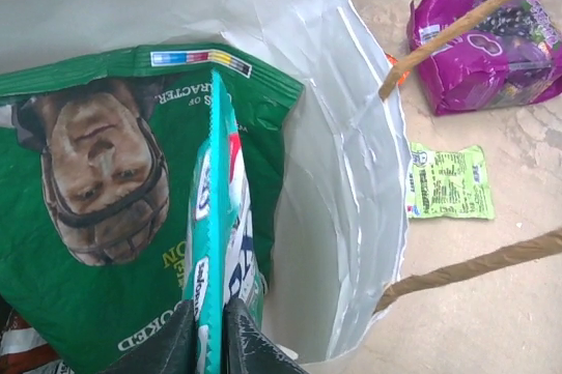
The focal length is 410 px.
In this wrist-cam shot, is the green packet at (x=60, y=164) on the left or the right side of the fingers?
left
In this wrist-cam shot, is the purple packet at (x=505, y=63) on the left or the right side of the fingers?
right
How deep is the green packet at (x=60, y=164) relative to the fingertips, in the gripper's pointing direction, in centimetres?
9.6 cm
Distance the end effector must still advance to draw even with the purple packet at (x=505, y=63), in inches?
13.0 in
